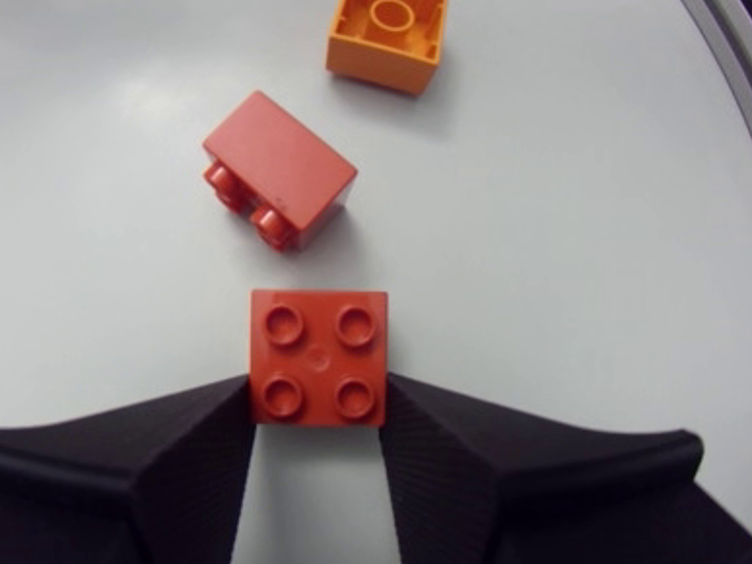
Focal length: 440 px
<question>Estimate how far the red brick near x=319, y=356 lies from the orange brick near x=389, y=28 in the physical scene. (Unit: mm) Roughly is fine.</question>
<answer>93 mm</answer>
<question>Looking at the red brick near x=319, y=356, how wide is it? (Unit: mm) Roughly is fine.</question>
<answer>32 mm</answer>
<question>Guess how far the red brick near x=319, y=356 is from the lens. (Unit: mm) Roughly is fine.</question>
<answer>100 mm</answer>
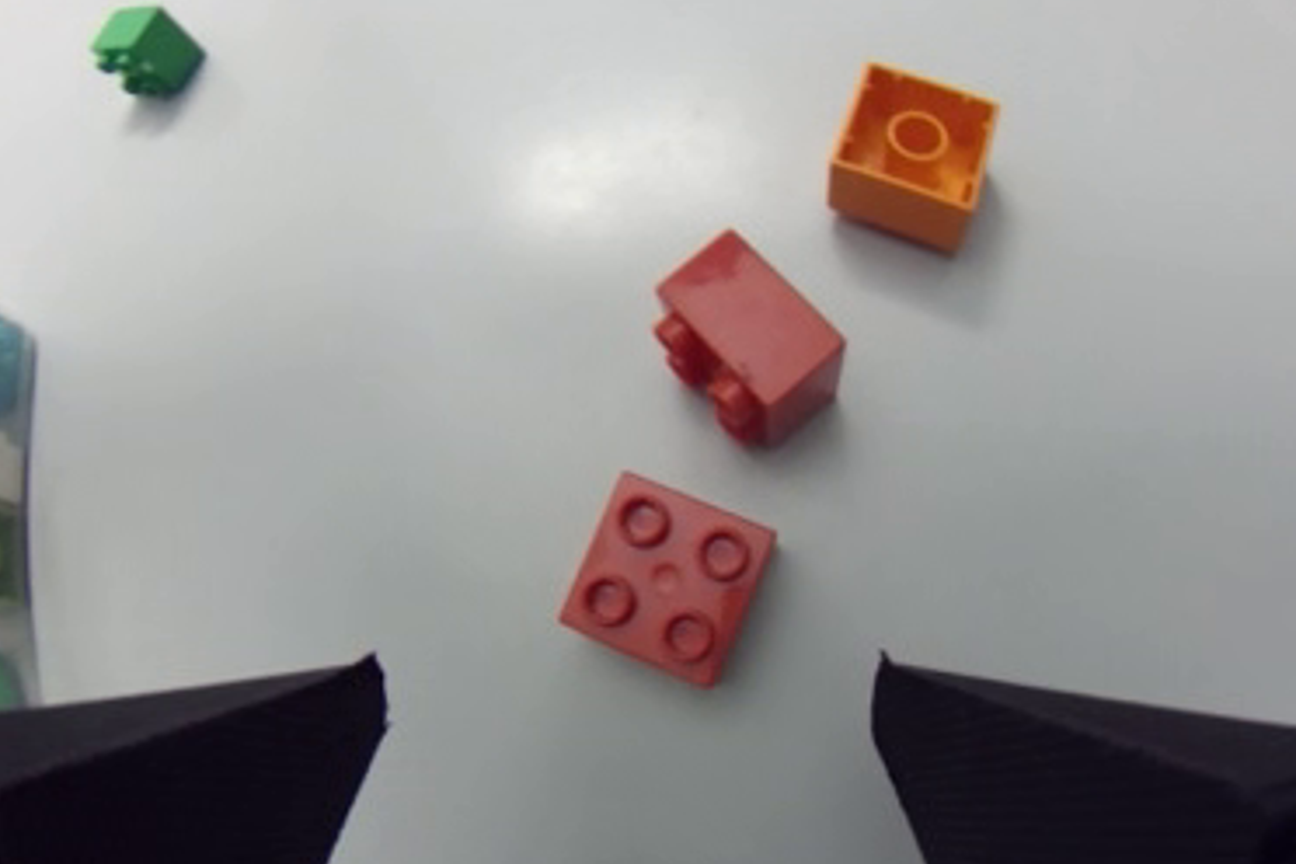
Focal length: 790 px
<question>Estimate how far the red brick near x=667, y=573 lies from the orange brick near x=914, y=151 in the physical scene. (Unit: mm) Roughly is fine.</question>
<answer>108 mm</answer>
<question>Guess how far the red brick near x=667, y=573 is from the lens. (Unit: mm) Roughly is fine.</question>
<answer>143 mm</answer>
